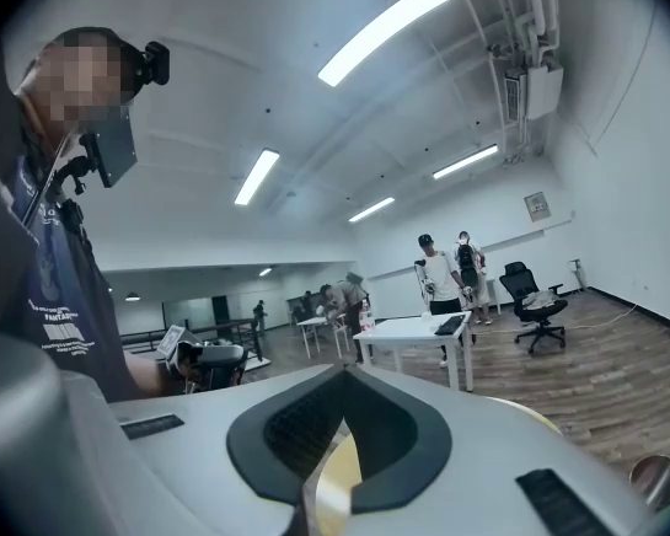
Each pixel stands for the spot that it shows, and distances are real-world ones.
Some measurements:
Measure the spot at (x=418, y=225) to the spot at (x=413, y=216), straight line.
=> Roughly 1.0 feet
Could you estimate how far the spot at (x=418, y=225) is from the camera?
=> Roughly 16.7 feet
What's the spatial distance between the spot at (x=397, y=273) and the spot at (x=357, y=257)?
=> Roughly 5.5 feet
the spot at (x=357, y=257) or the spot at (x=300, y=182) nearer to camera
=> The spot at (x=300, y=182)
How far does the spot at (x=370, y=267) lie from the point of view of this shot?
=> Roughly 21.2 feet
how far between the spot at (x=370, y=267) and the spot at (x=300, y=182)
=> Roughly 12.4 feet
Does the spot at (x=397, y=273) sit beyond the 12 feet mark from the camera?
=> Yes
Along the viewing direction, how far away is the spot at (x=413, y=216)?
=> Roughly 17.0 feet
